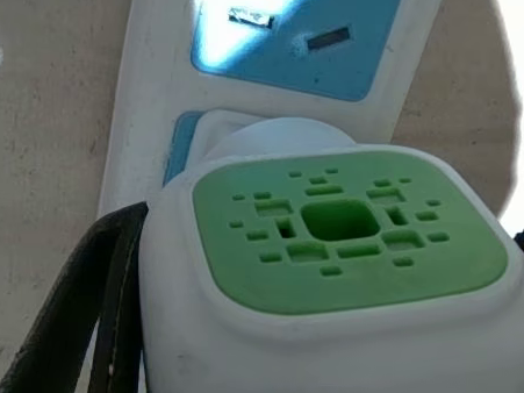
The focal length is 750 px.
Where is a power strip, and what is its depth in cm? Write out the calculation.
Location: (171, 30)
Edge pixels: (129, 18), (416, 68)
Span in pixels = sqrt((416 - 129)**2 + (68 - 18)**2) = 291 px
True span ~ 6.5 cm
Depth = focal length * true span / span in pixels = 750 * 6.5 / 291 = 16.8 cm
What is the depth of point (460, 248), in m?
0.092
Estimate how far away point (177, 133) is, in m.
0.169
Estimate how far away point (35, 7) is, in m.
0.152
